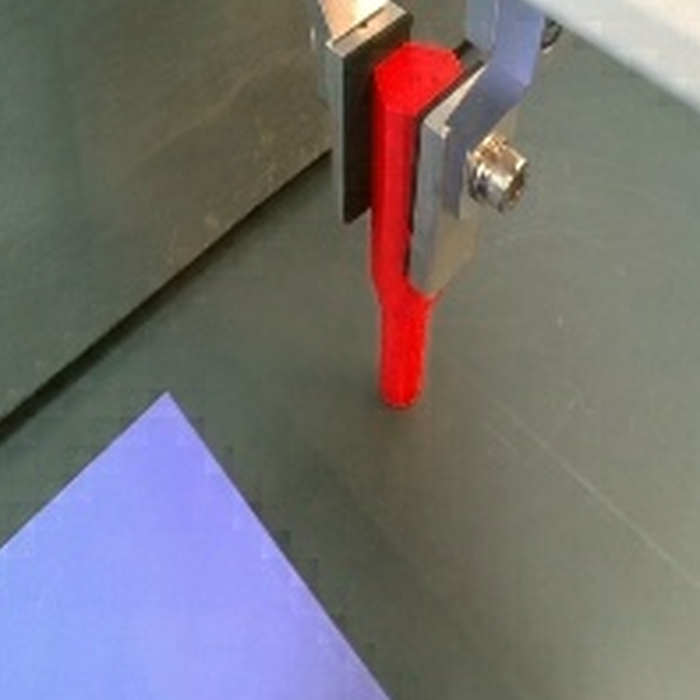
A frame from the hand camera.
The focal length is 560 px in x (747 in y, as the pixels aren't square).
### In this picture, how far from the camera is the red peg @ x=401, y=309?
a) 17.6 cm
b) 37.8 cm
a

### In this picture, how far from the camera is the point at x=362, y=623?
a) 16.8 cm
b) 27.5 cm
a

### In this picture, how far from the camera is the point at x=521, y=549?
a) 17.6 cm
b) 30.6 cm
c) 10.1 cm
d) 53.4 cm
a

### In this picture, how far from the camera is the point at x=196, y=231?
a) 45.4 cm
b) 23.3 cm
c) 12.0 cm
b

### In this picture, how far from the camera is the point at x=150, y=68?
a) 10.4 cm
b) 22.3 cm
b

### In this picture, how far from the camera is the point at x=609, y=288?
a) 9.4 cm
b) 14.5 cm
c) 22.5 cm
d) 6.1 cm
c

